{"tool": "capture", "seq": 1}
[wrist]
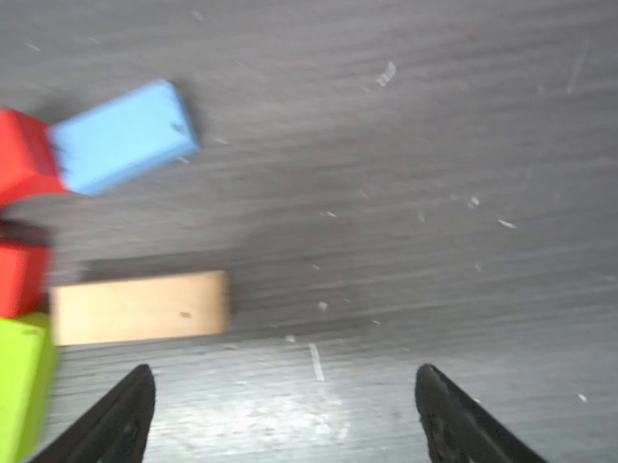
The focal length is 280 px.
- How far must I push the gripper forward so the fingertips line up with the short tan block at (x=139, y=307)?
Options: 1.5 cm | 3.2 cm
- 3.2 cm
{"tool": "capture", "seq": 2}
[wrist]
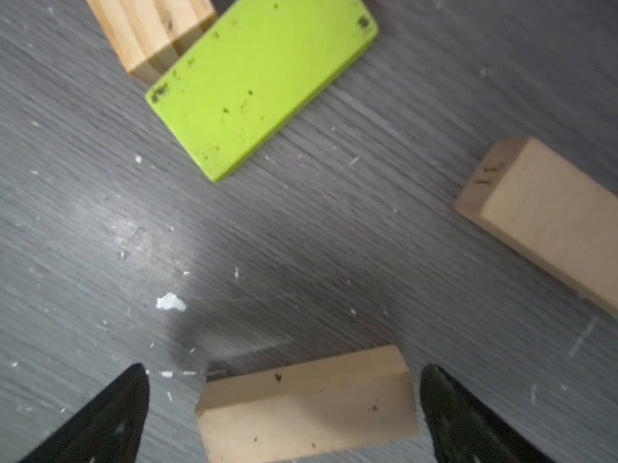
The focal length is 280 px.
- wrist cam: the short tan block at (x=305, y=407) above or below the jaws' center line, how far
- 0.7 cm down
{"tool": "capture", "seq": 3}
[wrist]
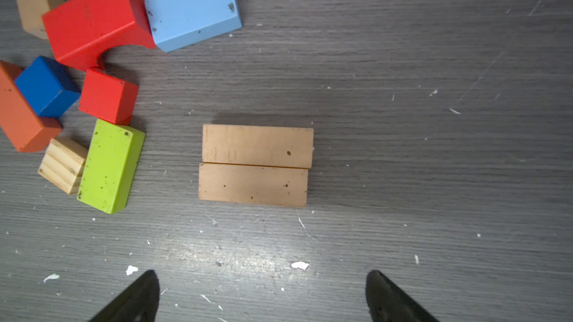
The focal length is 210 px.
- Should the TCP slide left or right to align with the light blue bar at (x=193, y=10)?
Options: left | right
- left
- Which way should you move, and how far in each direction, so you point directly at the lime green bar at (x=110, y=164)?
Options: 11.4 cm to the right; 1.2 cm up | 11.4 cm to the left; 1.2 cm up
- 11.4 cm to the left; 1.2 cm up
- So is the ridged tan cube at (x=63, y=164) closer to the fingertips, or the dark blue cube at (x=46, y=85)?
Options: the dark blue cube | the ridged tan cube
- the ridged tan cube
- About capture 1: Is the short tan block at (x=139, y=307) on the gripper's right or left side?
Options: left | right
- left
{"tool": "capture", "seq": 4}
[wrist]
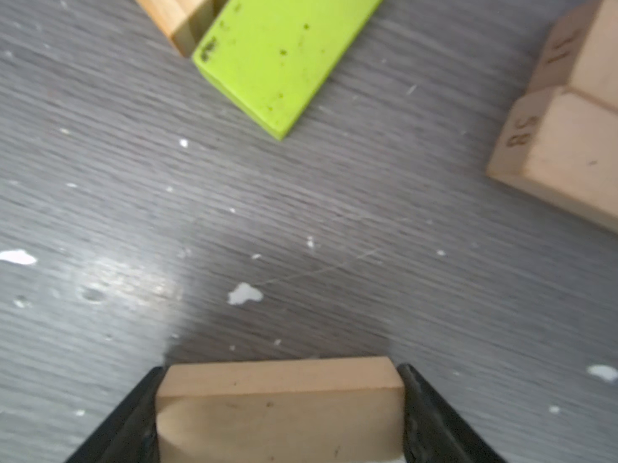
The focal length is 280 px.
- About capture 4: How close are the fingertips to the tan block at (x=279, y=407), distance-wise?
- 1.6 cm
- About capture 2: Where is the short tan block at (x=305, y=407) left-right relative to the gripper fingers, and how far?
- 0.6 cm to the right
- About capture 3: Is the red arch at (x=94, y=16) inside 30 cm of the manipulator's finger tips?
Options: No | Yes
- Yes
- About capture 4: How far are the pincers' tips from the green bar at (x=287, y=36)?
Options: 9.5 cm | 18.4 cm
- 9.5 cm
